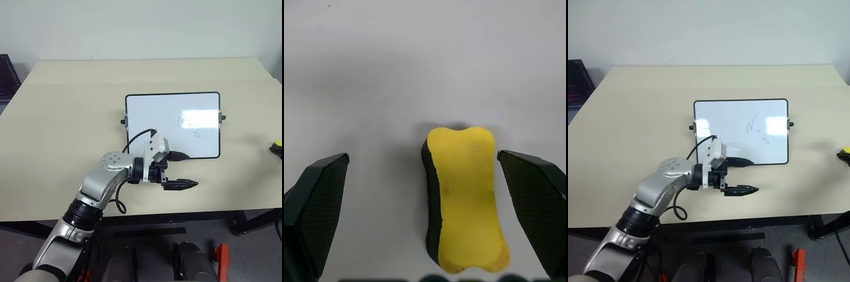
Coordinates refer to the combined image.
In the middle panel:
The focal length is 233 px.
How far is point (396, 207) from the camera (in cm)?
13.1
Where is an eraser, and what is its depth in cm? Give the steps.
Location: (465, 193)
Edge pixels: (461, 130), (469, 267)
Apparent size = √((469 - 461)² + (267 - 130)²) = 137 px
Actual size ≈ 6.7 cm
Depth = focal length × actual size / apparent size = 233 × 6.7 / 137 = 11.4 cm
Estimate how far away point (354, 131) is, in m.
0.140
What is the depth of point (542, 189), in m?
0.072
